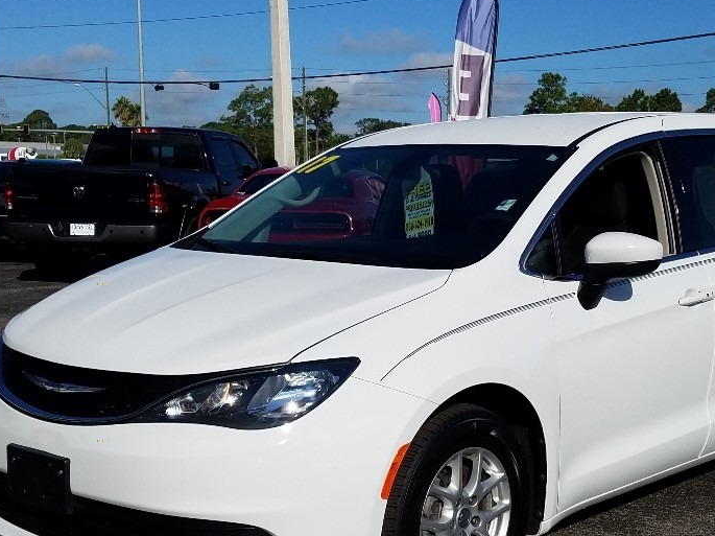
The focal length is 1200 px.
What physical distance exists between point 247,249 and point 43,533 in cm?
153

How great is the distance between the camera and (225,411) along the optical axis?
358 centimetres

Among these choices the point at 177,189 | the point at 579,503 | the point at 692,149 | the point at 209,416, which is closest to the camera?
the point at 209,416

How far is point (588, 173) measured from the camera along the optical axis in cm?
471

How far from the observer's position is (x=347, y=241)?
15.8 feet

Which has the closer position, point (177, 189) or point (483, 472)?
point (483, 472)

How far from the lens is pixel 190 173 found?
14.9 m

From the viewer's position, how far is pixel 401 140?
551 cm

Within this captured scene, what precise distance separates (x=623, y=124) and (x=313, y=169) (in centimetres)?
147

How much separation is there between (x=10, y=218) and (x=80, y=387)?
11.5 meters

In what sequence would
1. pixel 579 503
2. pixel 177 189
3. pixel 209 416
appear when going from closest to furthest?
1. pixel 209 416
2. pixel 579 503
3. pixel 177 189

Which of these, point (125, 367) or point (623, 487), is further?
point (623, 487)

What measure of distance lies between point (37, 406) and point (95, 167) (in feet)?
36.0

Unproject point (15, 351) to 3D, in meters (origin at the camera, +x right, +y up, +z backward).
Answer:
(-1.15, -0.28, -4.12)

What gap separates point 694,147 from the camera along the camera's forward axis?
5.27m

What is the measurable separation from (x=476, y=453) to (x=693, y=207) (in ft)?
5.78

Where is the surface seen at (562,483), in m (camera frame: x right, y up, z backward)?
(0.74, -0.78, -4.31)

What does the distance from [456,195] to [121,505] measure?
192 cm

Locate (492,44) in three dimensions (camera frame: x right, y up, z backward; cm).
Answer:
(174, 289, -1563)

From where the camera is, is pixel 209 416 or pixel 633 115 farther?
pixel 633 115

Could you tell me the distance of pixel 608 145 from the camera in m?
4.83

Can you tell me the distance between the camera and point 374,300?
3912mm

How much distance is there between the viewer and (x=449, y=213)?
474 centimetres
